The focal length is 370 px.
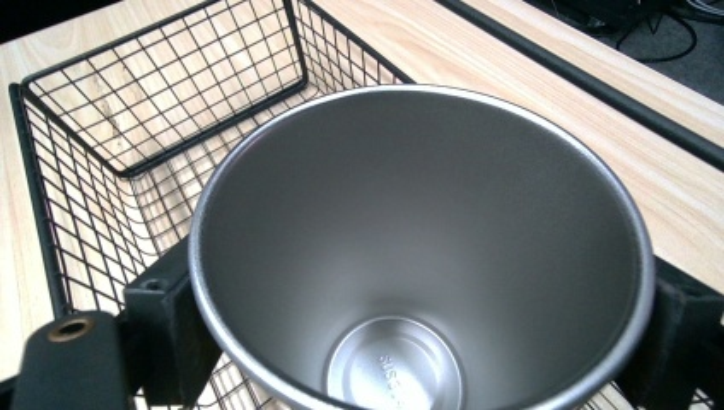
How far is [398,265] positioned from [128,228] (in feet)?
0.597

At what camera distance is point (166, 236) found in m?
0.216

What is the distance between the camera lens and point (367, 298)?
0.381 ft

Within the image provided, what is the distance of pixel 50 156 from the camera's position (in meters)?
0.263

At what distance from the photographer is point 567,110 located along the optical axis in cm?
23.9

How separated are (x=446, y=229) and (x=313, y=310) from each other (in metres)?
0.043

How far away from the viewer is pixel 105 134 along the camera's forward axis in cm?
27.0

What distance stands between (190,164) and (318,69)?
120 mm

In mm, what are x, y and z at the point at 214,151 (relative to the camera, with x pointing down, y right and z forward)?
(-36, -98, 247)

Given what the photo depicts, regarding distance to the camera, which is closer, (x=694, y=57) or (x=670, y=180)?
(x=670, y=180)

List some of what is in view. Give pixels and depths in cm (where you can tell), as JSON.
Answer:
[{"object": "cup", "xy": [419, 214], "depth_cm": 10.4}, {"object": "basket", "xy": [128, 111]}]

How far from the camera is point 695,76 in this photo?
3.724ft

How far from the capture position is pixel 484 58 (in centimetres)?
27.4

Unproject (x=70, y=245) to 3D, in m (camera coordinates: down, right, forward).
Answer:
(0.024, -0.173, 0.219)

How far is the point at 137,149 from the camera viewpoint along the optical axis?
239mm

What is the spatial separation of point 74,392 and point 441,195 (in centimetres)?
8.2

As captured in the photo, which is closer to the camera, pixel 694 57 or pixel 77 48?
pixel 77 48

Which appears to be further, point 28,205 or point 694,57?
point 694,57
